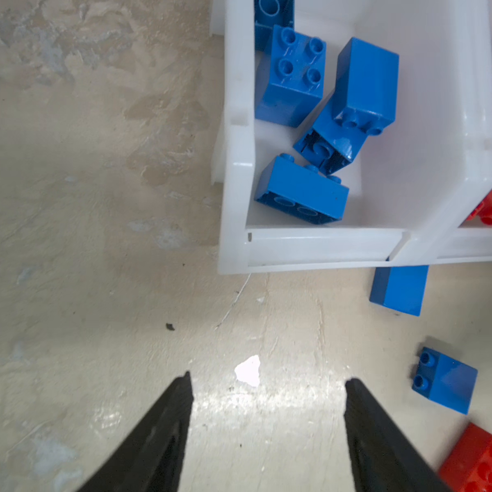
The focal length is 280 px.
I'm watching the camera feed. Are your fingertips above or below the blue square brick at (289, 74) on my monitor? In the image, the fingertips are below the blue square brick at (289, 74).
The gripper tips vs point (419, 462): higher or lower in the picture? In the picture, the gripper tips appear higher than point (419, 462).
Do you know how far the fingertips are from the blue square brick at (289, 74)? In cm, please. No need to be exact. Something like 14 centimeters.
